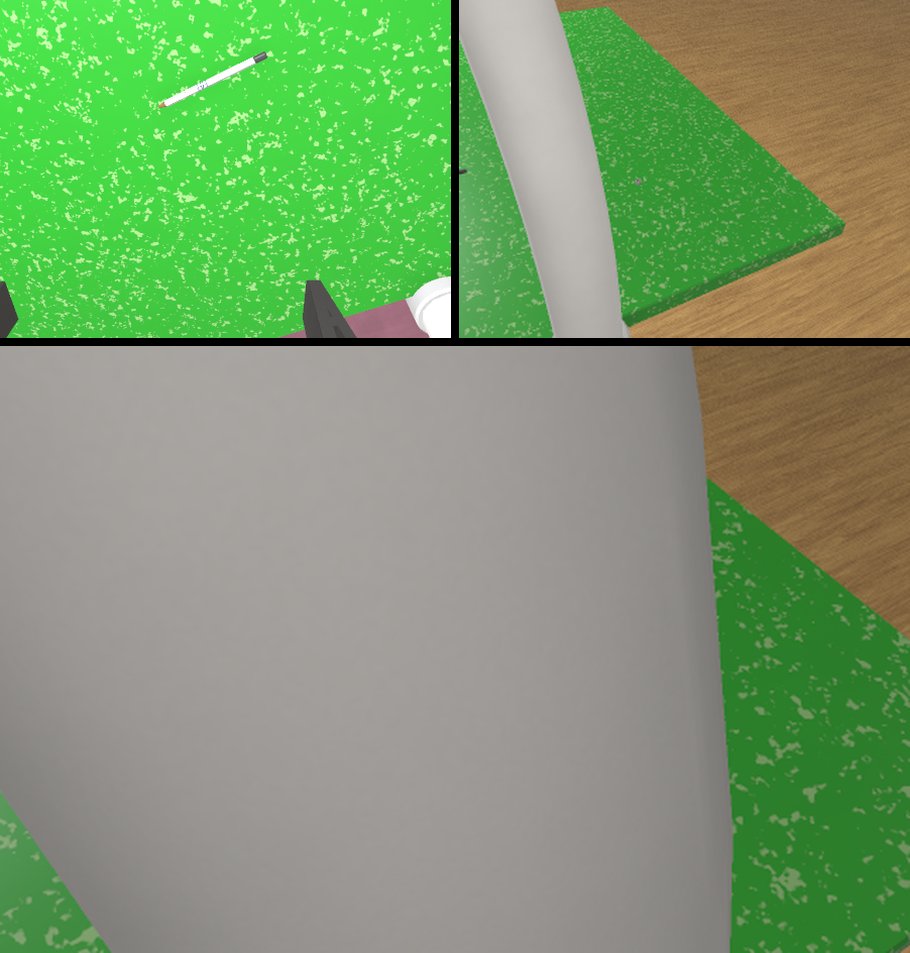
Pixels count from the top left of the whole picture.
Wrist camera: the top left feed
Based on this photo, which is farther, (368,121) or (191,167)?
(191,167)

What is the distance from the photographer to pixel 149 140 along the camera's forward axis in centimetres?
39.4

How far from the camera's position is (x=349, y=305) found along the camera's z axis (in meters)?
0.482

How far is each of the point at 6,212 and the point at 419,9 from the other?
503mm

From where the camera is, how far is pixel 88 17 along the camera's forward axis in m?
0.341

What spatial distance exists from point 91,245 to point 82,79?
0.708ft

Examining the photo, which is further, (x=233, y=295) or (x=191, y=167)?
(x=233, y=295)

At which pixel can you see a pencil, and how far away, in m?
(214,79), 0.351 m

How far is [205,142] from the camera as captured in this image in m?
0.389

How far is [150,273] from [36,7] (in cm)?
33.1

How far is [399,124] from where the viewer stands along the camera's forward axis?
1.191 feet

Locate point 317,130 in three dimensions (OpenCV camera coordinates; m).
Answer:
(0.095, -0.040, 0.373)

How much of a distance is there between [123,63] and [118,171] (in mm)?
124

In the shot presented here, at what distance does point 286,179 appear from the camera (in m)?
0.402

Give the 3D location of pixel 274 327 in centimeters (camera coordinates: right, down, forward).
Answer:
(7.0, 22.4, 51.3)

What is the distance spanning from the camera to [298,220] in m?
0.427

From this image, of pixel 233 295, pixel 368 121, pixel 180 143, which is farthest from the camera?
pixel 233 295

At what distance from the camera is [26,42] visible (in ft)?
1.169
